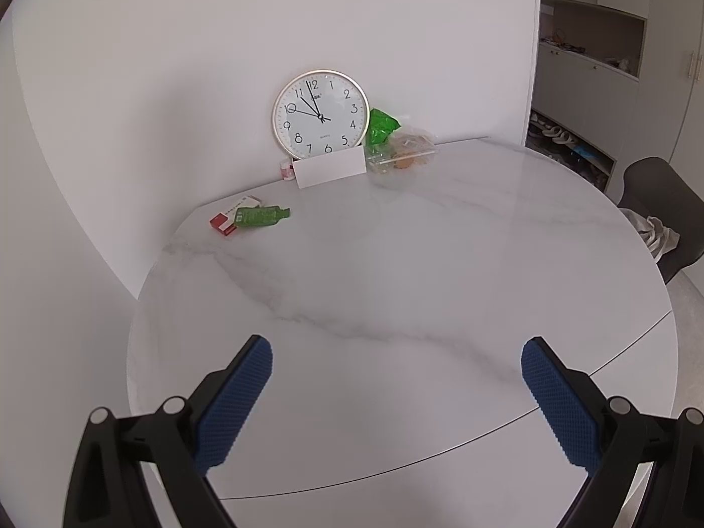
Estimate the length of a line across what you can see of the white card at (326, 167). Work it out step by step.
Actual span: about 18.5 cm
Endpoints: (295, 175), (364, 158)
Span in pixels = sqrt((364 - 295)^2 + (175 - 158)^2) = 71 px
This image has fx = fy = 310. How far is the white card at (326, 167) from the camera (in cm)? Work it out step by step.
Distance from the camera = focal length * actual span / span in pixels = 310 * 18.5 / 71 = 80.8 cm
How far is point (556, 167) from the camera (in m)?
0.809
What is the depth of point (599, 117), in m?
1.682
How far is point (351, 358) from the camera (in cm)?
45.3
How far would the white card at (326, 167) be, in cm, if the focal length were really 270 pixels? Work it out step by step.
Distance from the camera = focal length * actual span / span in pixels = 270 * 18.5 / 71 = 70.4 cm
